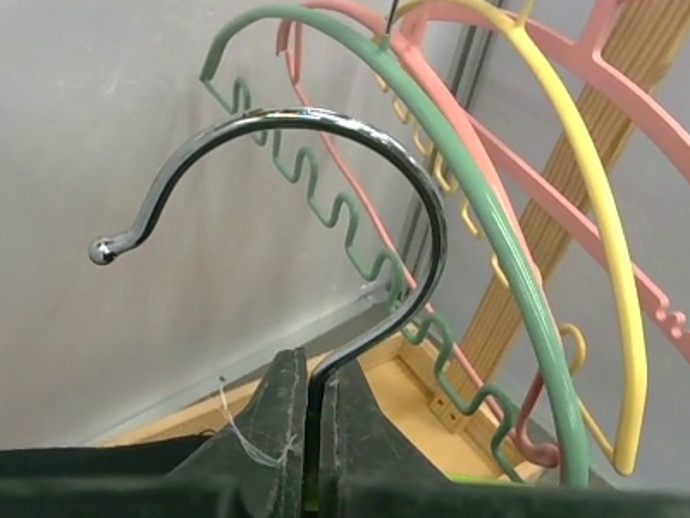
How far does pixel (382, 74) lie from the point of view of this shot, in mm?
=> 325 mm
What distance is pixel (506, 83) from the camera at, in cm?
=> 77.3 cm
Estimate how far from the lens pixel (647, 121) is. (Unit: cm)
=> 40.8 cm
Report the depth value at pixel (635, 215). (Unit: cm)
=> 71.1 cm
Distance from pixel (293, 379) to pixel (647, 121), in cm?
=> 35.8 cm
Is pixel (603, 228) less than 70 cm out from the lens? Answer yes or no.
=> Yes
